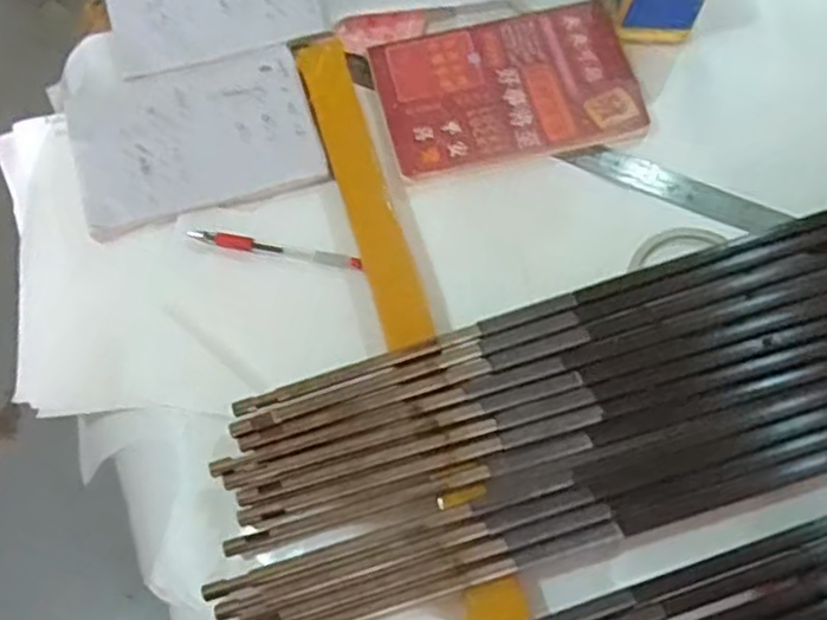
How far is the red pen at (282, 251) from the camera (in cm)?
59.4
